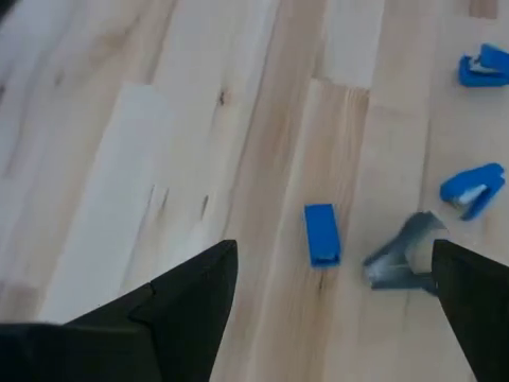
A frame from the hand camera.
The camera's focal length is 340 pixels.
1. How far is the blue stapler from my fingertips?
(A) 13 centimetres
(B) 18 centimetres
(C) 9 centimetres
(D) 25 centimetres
(C)
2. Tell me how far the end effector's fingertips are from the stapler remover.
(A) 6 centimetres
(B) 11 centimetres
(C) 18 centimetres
(B)
